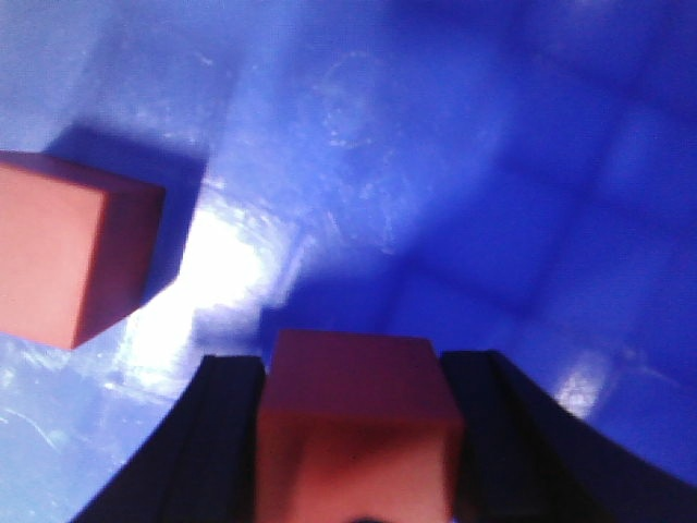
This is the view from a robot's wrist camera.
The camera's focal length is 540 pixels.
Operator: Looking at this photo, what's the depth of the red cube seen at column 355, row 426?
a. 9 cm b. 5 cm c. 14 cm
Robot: a.
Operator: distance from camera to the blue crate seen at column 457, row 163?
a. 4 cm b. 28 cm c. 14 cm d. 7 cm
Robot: c.
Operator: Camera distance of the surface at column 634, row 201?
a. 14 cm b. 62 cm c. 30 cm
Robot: a.
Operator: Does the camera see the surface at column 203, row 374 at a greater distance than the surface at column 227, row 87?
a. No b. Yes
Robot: a.
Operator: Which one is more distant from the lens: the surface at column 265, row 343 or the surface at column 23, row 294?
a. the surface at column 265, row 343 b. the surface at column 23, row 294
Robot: a.
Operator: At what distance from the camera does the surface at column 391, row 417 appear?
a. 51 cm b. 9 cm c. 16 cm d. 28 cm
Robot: b.
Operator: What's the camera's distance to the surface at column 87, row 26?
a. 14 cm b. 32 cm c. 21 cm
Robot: a.
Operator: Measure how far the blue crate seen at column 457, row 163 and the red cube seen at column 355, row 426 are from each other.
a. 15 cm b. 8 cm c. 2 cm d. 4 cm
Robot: b.
